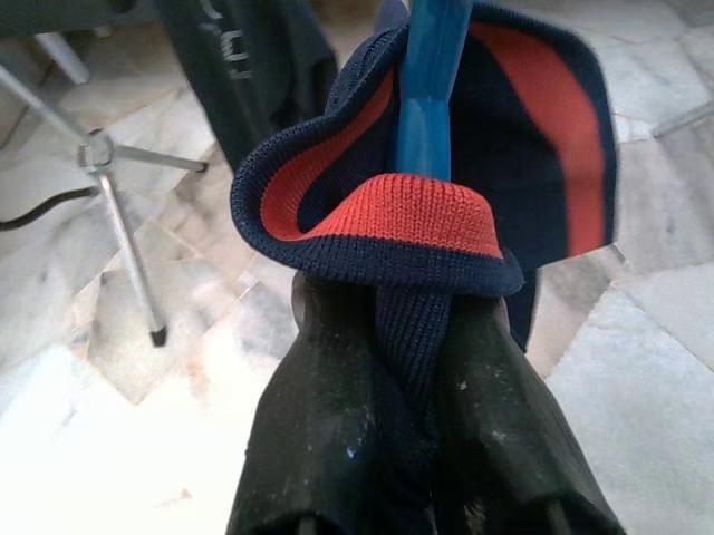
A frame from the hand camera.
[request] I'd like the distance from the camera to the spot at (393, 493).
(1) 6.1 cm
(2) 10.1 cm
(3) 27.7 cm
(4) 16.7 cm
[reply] 1
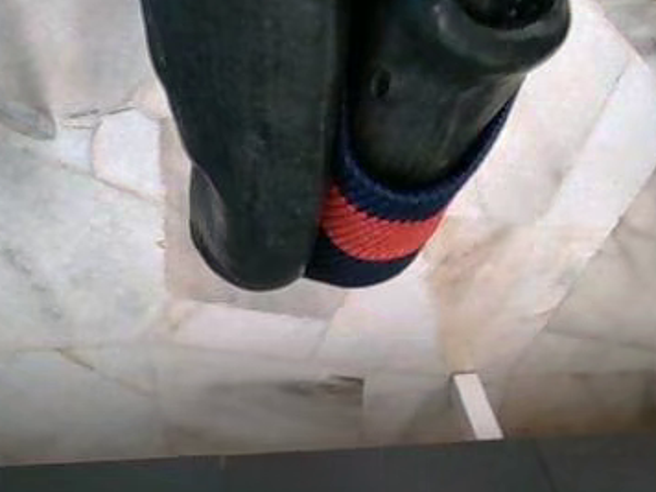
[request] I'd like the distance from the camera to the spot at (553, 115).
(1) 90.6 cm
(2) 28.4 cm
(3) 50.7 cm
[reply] 1
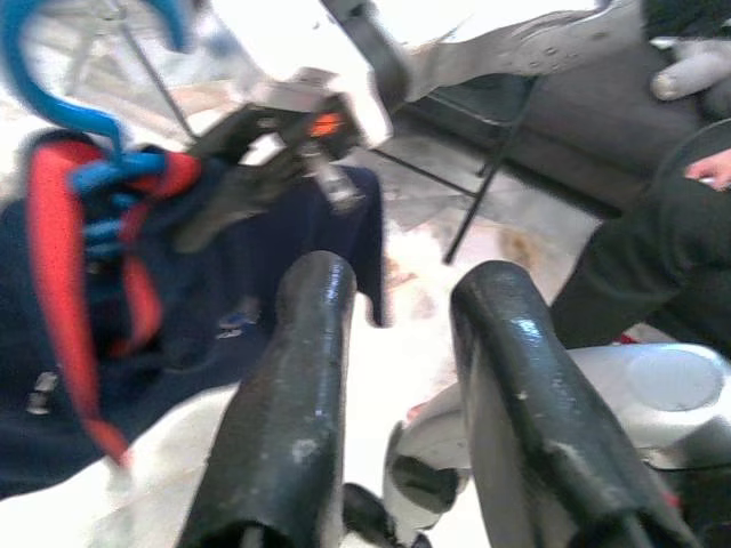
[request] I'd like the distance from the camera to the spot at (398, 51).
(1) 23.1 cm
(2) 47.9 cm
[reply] 1
